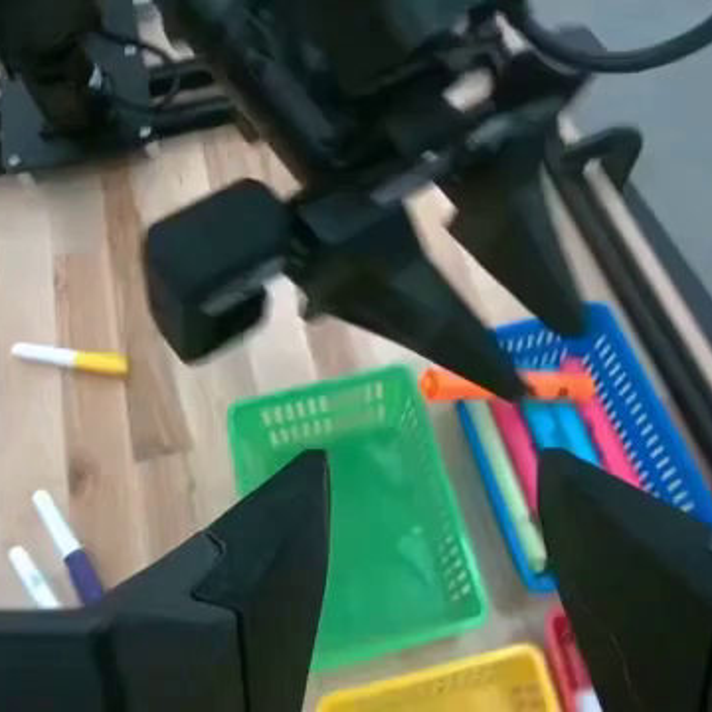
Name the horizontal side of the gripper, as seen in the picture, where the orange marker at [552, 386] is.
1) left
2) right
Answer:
2
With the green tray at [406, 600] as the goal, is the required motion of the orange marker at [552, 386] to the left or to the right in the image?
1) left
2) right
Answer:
1
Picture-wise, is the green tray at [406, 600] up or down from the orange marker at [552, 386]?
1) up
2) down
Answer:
2
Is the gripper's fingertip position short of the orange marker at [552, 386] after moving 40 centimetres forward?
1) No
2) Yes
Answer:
1
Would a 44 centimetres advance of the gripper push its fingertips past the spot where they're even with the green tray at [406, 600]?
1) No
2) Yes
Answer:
2
